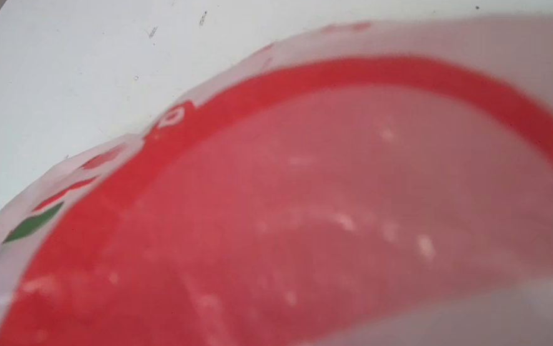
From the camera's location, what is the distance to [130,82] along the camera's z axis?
27.9cm

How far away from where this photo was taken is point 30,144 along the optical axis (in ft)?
0.929

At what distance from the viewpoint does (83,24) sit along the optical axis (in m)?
0.323

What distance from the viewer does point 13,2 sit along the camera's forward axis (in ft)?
1.214

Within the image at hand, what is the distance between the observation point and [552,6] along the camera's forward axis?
0.216m

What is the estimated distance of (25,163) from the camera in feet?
0.907

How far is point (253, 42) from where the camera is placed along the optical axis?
0.261m

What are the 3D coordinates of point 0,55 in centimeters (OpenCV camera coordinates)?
(-24.4, -9.7, 34.0)

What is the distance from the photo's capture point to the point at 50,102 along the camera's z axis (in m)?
0.295

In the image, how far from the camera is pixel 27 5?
0.361m

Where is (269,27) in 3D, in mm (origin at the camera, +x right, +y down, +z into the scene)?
(-5, -87, 262)
